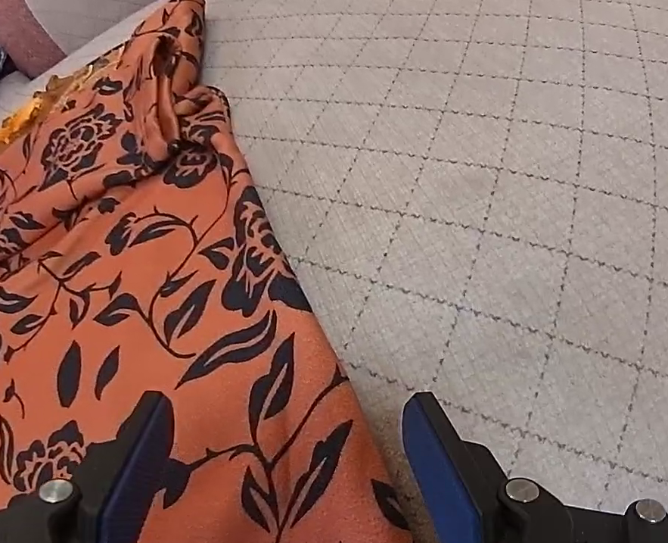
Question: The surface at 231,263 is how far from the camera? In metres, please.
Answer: 0.189m

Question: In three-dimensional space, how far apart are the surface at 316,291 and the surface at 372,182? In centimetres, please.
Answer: 5.5cm

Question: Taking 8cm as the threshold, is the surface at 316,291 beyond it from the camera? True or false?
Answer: true

